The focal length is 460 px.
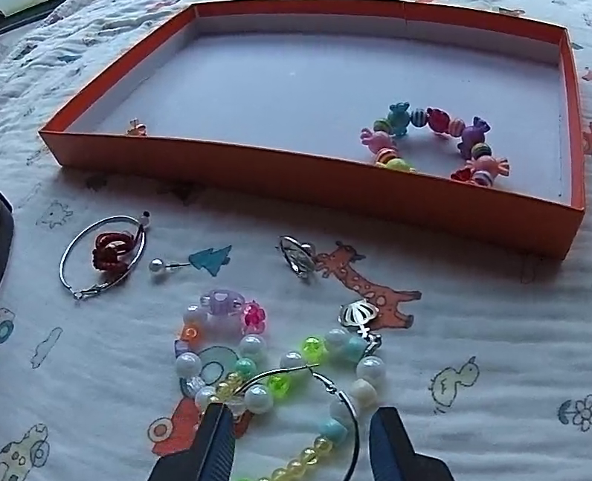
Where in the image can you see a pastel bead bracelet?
(259,398)

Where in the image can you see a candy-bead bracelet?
(434, 147)

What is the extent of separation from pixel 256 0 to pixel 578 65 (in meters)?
0.25

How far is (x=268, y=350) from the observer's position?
0.16m

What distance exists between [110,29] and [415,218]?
447 millimetres

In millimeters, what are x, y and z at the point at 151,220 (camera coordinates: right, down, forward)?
(-73, -11, 223)

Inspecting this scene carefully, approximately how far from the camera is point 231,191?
226 mm

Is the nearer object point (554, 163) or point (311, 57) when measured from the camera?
point (554, 163)

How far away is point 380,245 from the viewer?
0.19 meters

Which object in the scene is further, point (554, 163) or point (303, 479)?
point (554, 163)

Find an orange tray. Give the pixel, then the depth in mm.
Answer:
(297, 162), 189 mm

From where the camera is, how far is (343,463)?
0.428 feet

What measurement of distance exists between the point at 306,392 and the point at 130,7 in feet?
1.68

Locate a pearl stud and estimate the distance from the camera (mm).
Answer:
[159, 268], 195 mm

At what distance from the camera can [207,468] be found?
0.283 feet

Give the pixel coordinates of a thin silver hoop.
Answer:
(349,452)

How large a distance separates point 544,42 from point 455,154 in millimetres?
139

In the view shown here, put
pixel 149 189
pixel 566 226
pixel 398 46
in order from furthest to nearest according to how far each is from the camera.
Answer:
pixel 398 46, pixel 149 189, pixel 566 226

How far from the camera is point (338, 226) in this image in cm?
19.8

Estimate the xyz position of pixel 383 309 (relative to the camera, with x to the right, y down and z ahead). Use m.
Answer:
(0.033, 0.026, 0.167)

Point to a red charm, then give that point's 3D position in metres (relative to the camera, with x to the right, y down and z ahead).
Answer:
(107, 255), at (-0.087, 0.005, 0.198)

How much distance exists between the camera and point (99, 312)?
0.620 ft

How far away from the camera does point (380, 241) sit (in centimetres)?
18.9
